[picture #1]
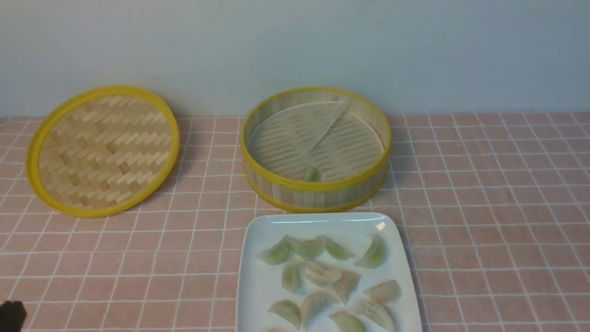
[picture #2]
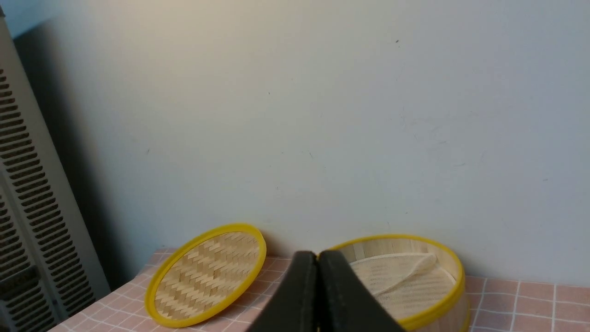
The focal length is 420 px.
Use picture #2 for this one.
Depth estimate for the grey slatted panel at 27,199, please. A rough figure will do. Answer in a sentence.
In camera coordinates, the grey slatted panel at 27,199 has a depth of 1.06 m.

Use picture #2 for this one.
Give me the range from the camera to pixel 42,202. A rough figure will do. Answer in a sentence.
The z-distance from the camera to pixel 42,202 is 1.09 m.

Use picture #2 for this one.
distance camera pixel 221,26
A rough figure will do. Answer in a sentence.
From the look of it, pixel 221,26 is 0.78 m from the camera.

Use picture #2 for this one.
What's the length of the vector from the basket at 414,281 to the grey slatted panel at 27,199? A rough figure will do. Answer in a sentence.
The estimated distance from the grey slatted panel at 27,199 to the basket at 414,281 is 0.97 m.

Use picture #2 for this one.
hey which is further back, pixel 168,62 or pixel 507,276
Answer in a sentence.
Of pixel 168,62 and pixel 507,276, the more remote from the camera is pixel 168,62.

